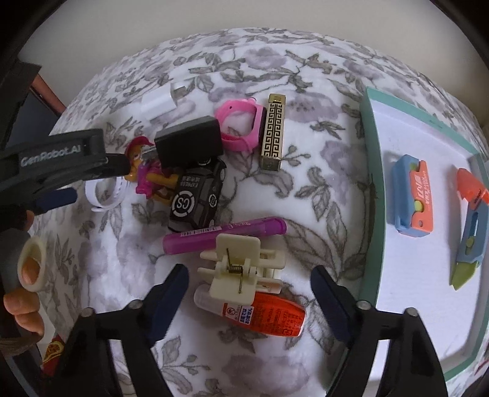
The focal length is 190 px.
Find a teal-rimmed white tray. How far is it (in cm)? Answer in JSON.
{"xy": [374, 214], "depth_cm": 11.6}
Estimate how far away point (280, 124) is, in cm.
14.3
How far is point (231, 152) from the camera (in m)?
0.163
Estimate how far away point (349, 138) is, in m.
0.153
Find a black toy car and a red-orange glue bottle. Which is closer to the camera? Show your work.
Black toy car: at (196, 198), depth: about 12.5 cm
Red-orange glue bottle: at (263, 315), depth: about 10.4 cm
Depths: 10.4 < 12.5
Closer: red-orange glue bottle
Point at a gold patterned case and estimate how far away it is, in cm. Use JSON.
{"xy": [273, 134], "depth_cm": 14.0}
